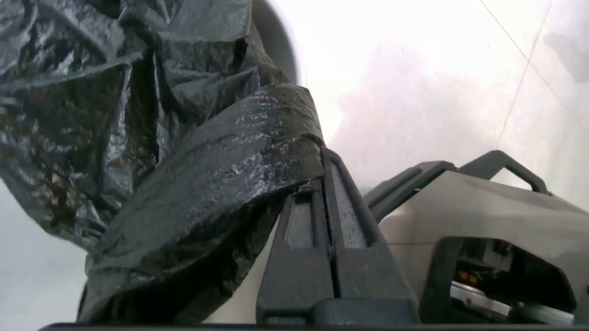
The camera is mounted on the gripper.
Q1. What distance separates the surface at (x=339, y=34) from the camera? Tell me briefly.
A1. The camera is 564 millimetres from the surface at (x=339, y=34).

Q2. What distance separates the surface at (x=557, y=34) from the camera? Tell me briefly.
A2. The camera is 832 millimetres from the surface at (x=557, y=34).

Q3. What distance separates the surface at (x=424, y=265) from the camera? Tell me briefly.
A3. The camera is 320 millimetres from the surface at (x=424, y=265).

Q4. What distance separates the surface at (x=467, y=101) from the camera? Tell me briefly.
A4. The camera is 685 millimetres from the surface at (x=467, y=101).

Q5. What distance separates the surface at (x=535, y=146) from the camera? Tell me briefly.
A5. The camera is 789 millimetres from the surface at (x=535, y=146).

